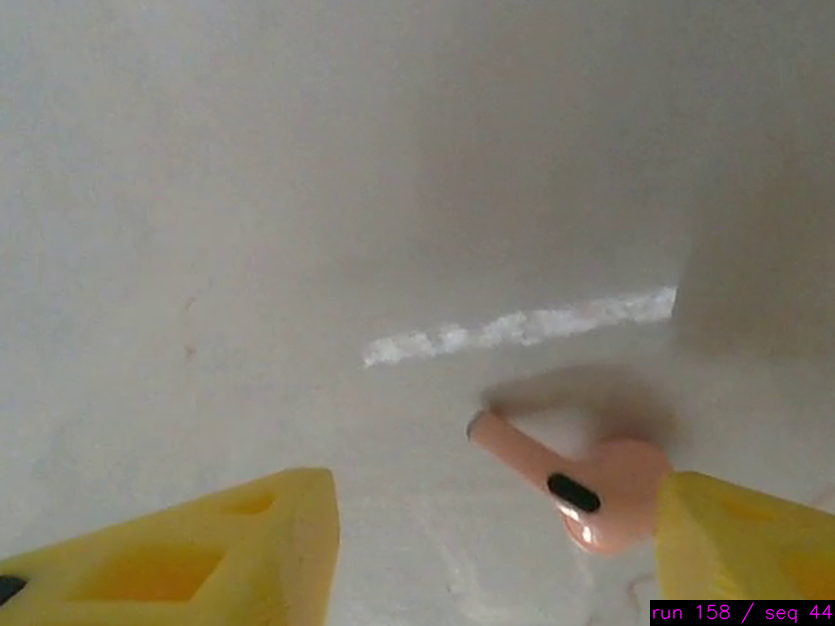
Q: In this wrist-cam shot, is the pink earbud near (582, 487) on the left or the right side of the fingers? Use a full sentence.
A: Measured against the claw, the pink earbud near (582, 487) lies right.
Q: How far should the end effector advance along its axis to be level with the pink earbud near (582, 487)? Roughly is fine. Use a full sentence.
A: Looking down the gripper's axis, the fingertips are behind the pink earbud near (582, 487) by 1 cm.
